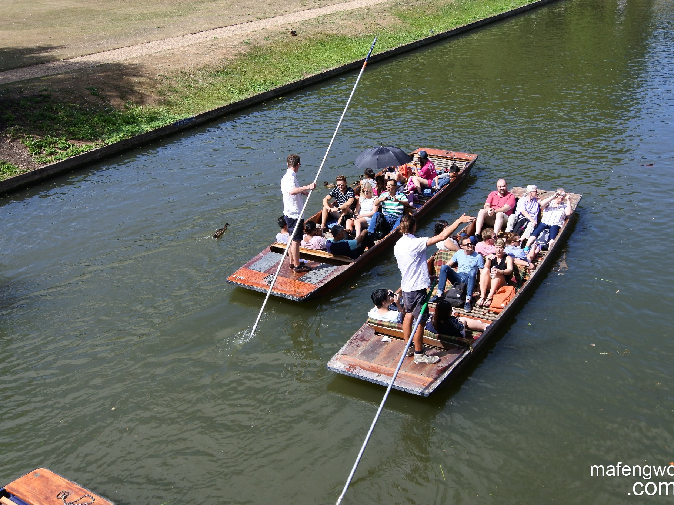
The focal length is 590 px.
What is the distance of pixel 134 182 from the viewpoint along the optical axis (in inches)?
718

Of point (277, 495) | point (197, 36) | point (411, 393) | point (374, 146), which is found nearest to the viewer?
point (277, 495)

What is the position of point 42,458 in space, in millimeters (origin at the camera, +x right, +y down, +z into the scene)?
(-4130, 2889, 8322)

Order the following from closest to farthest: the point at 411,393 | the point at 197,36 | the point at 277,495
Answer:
the point at 277,495 → the point at 411,393 → the point at 197,36

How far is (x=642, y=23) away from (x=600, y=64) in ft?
35.0

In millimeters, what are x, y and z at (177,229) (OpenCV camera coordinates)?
(-3980, -581, 14750)

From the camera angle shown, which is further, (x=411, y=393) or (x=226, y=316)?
(x=226, y=316)

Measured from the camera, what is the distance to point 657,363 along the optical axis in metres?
9.17

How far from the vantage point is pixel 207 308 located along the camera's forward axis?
37.7ft

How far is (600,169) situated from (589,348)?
8532 millimetres

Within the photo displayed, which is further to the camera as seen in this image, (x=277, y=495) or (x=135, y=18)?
(x=135, y=18)

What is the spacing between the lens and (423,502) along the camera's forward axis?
23.9ft

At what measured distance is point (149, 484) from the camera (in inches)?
309

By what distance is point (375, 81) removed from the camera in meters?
27.1

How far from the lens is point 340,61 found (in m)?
29.9

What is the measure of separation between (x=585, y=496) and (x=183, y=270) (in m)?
8.96

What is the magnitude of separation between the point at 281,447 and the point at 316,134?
14.4m

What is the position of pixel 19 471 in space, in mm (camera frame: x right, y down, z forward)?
(-4344, 2999, 8146)

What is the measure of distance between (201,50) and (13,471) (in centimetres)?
2455

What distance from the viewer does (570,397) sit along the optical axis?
870 cm

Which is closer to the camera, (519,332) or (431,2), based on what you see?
(519,332)

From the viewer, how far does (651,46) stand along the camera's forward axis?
2883 centimetres

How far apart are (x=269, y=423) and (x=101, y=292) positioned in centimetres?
553
